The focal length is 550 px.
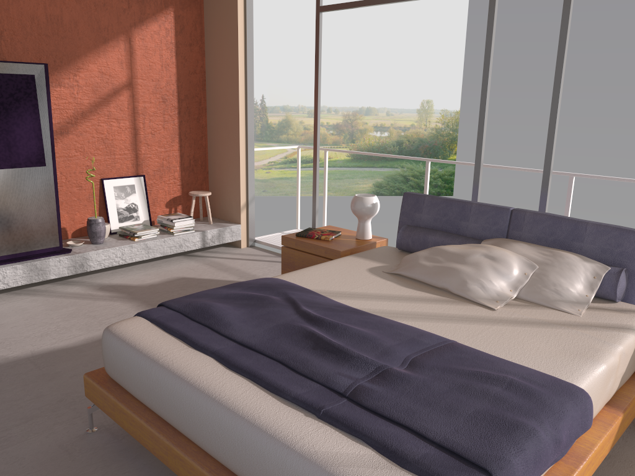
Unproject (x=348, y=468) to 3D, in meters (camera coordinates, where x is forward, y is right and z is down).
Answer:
(1.60, 0.09, 0.67)

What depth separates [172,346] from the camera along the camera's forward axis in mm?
2356

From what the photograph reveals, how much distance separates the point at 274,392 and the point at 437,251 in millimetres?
1661

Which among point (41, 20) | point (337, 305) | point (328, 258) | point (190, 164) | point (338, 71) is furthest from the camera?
point (338, 71)

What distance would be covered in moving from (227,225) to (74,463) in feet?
12.1

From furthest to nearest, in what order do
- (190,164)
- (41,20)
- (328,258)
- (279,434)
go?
(190,164) → (41,20) → (328,258) → (279,434)

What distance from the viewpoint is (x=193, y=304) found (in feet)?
8.96

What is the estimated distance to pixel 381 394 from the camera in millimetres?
1938

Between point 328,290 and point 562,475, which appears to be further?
point 328,290

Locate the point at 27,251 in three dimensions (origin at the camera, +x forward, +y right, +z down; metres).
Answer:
(4.55, -2.40, 0.12)

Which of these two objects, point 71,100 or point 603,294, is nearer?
point 603,294

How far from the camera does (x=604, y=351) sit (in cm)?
239

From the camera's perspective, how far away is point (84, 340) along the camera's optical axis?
12.2ft

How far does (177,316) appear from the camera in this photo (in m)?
2.65

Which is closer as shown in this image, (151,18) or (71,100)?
(71,100)

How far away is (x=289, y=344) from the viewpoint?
2329 millimetres

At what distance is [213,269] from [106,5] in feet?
8.70

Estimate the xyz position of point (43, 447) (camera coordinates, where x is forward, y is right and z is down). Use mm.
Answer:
(2575, -1285, 983)

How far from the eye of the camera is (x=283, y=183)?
905 inches

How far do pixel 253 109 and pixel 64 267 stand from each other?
8.06 ft

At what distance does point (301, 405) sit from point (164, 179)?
4.46 metres

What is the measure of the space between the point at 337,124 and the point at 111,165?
1790 cm

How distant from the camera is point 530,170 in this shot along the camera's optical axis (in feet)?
15.0
